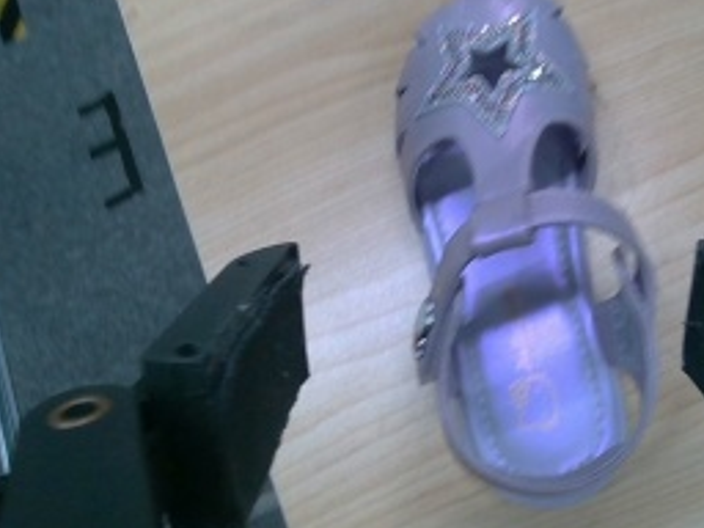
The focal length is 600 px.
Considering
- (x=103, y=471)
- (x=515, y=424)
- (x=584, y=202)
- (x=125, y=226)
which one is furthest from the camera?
(x=125, y=226)

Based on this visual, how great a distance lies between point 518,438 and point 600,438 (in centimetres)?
2.5

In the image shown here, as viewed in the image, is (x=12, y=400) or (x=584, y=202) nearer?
(x=584, y=202)

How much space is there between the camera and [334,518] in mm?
216

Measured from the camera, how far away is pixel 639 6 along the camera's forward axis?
0.217 m

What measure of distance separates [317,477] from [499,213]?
125 mm

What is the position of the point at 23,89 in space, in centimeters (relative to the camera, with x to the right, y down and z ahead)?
(-56.2, -30.4, 110.5)

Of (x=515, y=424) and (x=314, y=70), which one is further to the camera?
(x=314, y=70)

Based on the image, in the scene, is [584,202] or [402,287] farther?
[402,287]

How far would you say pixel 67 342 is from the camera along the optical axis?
0.991 m

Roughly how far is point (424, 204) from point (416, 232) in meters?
0.024

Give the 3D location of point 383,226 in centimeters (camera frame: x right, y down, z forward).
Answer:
(1.3, -1.4, 23.1)

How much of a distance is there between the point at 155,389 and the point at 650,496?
17.9 cm

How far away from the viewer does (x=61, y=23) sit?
3.635ft

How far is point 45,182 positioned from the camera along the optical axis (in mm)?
1055

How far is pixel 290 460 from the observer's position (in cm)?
22.5

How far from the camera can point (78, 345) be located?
0.985 m

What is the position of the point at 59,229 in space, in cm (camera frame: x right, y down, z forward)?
(-46.6, -5.7, 103.0)

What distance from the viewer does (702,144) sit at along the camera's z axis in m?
0.202

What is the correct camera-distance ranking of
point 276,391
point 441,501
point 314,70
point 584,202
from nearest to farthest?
point 276,391
point 584,202
point 441,501
point 314,70

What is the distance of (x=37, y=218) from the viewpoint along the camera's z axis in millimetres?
1047

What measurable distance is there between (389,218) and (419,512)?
0.350 feet

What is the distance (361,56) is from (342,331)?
0.113 metres
